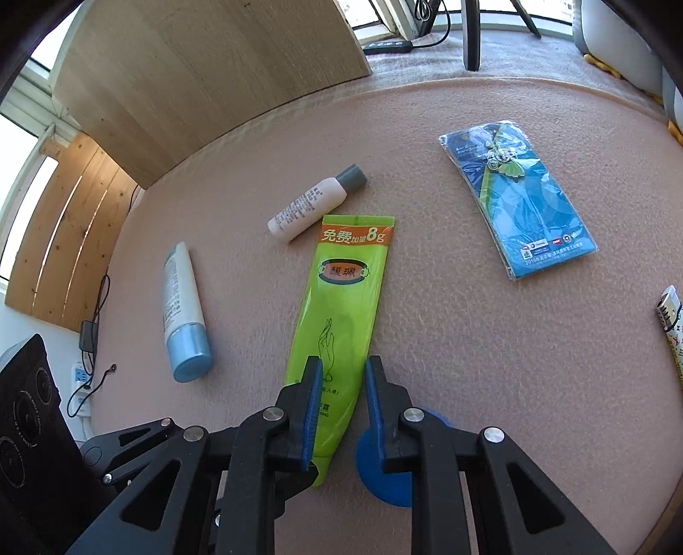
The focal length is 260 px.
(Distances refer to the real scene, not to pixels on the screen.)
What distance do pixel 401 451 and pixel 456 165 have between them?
0.496 ft

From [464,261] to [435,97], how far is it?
0.156 meters

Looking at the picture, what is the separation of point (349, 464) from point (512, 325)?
4.26 inches

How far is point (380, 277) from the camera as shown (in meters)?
0.139

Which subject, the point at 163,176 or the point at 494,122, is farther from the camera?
the point at 163,176

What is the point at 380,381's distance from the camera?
0.098 metres

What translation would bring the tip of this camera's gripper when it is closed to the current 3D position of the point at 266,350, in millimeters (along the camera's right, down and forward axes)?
(-50, -2, 34)

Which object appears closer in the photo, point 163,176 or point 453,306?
point 453,306

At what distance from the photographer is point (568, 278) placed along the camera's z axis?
97 mm

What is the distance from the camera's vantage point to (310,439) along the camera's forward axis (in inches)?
2.94

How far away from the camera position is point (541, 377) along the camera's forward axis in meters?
0.093

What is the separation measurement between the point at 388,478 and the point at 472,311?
0.289 feet

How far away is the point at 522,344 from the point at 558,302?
0.029m

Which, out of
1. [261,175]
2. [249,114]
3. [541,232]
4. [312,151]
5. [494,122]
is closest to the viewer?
[541,232]

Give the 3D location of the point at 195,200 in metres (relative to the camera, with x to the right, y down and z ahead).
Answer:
(-0.186, -0.122, 0.281)

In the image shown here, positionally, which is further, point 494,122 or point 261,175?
point 261,175

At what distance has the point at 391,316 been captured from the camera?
0.134m

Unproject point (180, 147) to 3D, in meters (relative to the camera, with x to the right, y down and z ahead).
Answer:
(-0.282, -0.260, 0.338)

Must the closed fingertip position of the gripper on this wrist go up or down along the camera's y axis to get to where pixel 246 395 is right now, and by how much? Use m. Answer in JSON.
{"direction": "down", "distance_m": 0.030}

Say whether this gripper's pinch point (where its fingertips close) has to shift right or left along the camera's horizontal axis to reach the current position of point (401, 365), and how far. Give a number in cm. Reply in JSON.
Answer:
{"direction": "right", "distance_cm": 2.8}

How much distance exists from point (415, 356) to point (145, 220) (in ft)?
1.651

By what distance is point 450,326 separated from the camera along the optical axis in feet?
0.393

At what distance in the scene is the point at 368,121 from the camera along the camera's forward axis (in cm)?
18.7

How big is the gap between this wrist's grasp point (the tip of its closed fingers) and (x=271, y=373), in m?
0.055

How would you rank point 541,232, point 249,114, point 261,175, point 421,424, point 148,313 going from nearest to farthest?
1. point 421,424
2. point 541,232
3. point 261,175
4. point 148,313
5. point 249,114

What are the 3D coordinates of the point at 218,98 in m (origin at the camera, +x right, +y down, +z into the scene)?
(-0.171, -0.271, 0.255)

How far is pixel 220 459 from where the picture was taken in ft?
0.210
